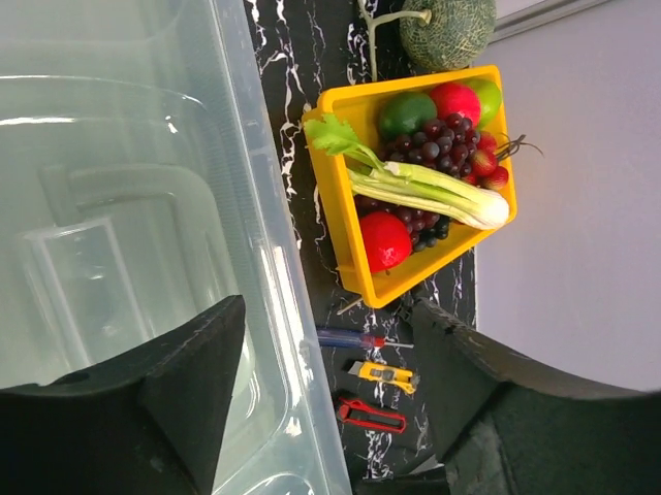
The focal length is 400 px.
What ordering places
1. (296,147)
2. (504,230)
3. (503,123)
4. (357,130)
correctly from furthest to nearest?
(504,230), (503,123), (357,130), (296,147)

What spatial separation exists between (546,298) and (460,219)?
0.290m

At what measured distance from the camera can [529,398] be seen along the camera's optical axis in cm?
6.2

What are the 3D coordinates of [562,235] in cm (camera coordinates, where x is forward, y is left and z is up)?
(67.9, -39.1, 2.7)

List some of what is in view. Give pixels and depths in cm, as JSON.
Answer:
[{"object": "screwdriver", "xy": [345, 338], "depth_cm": 50.3}]

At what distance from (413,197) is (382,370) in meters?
0.245

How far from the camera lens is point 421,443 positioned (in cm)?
64.6

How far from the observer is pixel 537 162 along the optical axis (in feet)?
2.265

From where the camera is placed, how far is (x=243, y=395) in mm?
214

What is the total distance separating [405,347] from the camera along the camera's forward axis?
602 mm

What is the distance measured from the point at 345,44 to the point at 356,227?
237 mm

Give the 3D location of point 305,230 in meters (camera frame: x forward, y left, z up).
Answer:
(0.471, 0.031, 0.024)

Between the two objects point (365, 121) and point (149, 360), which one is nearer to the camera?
point (149, 360)

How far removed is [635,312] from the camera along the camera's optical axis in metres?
0.617

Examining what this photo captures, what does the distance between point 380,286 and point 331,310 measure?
7.0 centimetres

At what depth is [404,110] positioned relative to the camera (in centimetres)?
49.2

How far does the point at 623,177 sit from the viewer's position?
60.4 centimetres

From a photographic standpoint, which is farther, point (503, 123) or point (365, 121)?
point (503, 123)
